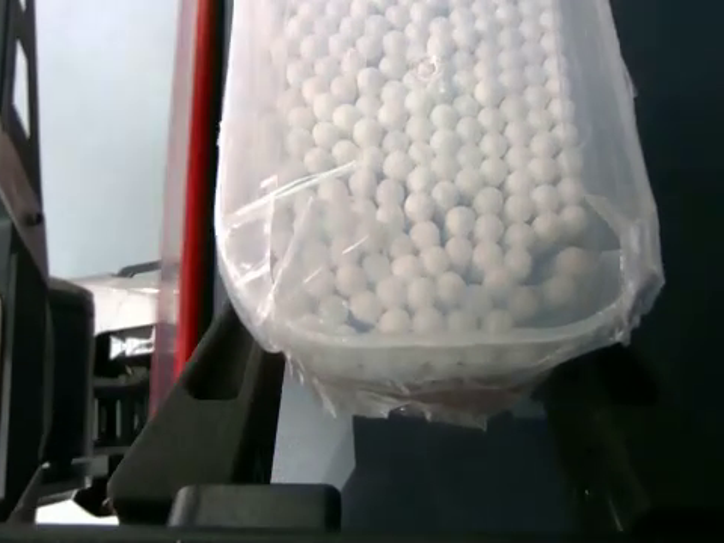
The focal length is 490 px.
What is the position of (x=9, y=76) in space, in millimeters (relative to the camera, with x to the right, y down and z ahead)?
(-252, -140, 358)

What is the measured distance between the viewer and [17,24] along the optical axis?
0.378 metres

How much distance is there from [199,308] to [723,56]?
19.1 centimetres

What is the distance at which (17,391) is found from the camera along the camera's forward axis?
12.68 inches

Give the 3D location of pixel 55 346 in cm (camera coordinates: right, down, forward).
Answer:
(-23.5, 5.7, 38.3)

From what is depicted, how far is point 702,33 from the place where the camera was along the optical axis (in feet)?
0.531

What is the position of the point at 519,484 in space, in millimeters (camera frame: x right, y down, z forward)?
(43, 59, 137)

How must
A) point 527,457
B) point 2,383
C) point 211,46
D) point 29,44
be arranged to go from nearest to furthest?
point 527,457
point 211,46
point 2,383
point 29,44

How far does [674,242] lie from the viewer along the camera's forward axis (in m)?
0.148

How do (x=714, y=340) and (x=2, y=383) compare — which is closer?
(x=714, y=340)

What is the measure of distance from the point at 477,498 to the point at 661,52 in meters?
0.153

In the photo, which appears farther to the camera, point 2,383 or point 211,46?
point 2,383

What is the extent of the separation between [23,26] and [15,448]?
31.1cm

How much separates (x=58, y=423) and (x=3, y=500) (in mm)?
87

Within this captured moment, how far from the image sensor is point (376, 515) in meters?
0.141

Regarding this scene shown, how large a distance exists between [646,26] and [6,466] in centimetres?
39.6

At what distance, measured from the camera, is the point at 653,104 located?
0.159m

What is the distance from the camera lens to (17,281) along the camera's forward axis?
1.103 ft

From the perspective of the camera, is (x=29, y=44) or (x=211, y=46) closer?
(x=211, y=46)

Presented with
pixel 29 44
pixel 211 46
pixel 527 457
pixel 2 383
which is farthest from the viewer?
pixel 29 44

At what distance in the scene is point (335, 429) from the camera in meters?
0.149

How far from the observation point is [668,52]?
16.2 cm

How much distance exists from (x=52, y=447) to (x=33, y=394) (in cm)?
5.9
